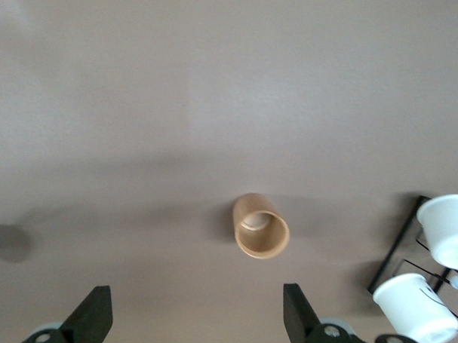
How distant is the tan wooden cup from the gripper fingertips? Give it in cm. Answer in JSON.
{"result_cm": 41.3}

